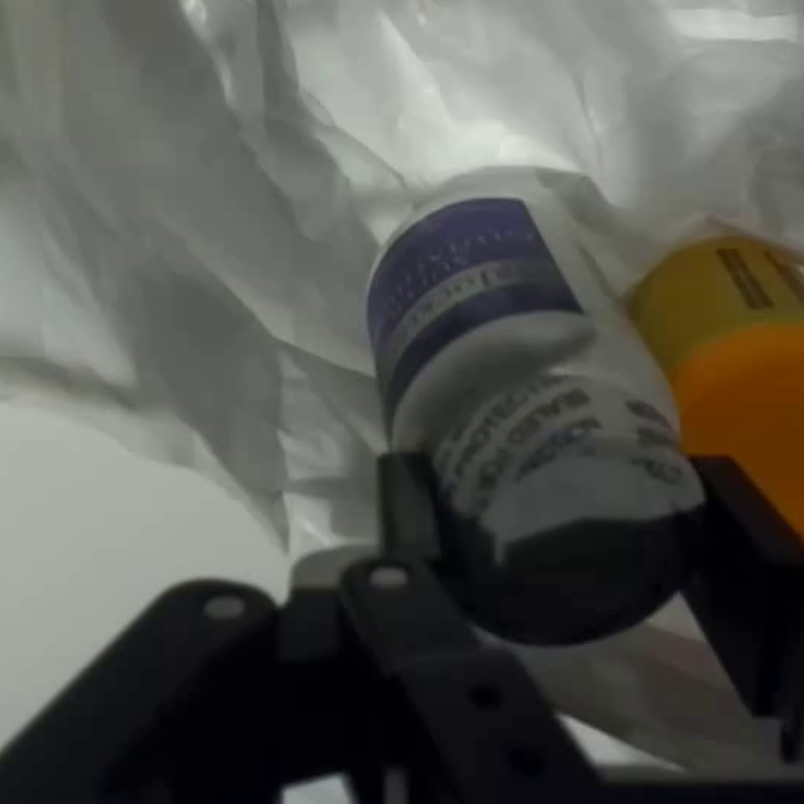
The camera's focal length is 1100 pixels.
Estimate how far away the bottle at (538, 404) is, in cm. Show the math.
Physical span: about 3.6 cm
Endpoints: (420, 453), (651, 358)
Span in pixels = sqrt((651 - 420)^2 + (453 - 358)^2) = 250 px
Distance = focal length * physical span / span in pixels = 1100 * 3.6 / 250 = 15.8 cm
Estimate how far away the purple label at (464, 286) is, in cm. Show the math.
Physical span: about 3.2 cm
Endpoints: (372, 342), (542, 239)
Span in pixels = sqrt((542 - 372)^2 + (342 - 239)^2) = 199 px
Distance = focal length * physical span / span in pixels = 1100 * 3.2 / 199 = 17.7 cm
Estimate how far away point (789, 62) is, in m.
0.208
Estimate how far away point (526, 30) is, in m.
0.203
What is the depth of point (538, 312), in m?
0.159
